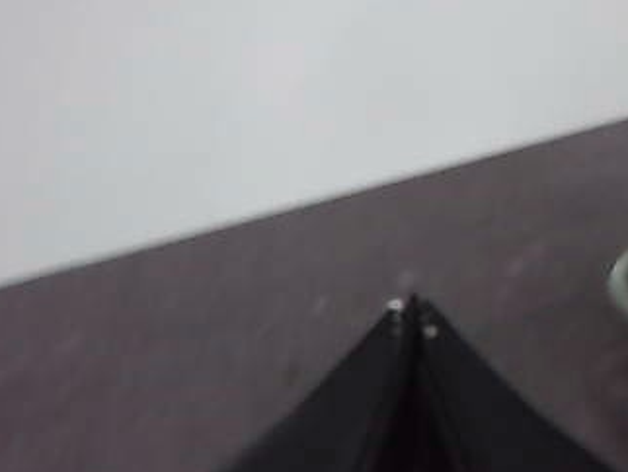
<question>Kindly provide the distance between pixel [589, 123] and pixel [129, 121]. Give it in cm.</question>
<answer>Roughly 43.5 centimeters in a straight line.</answer>
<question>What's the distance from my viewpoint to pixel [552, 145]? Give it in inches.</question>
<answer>The depth is 32.7 inches.</answer>
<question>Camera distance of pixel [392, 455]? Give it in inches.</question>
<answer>Close to 4.3 inches.</answer>
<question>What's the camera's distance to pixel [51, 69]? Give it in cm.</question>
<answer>Roughly 75.4 centimeters from the viewpoint.</answer>
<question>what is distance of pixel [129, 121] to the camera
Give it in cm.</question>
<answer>Approximately 78.0 centimeters.</answer>
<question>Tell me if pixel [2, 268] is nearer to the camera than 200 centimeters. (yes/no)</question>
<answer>Yes.</answer>
